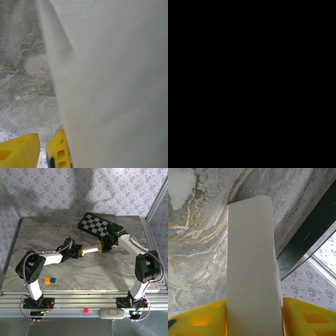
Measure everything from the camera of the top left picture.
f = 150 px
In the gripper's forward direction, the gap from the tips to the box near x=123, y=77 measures 8.4 centimeters.
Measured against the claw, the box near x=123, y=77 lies right.
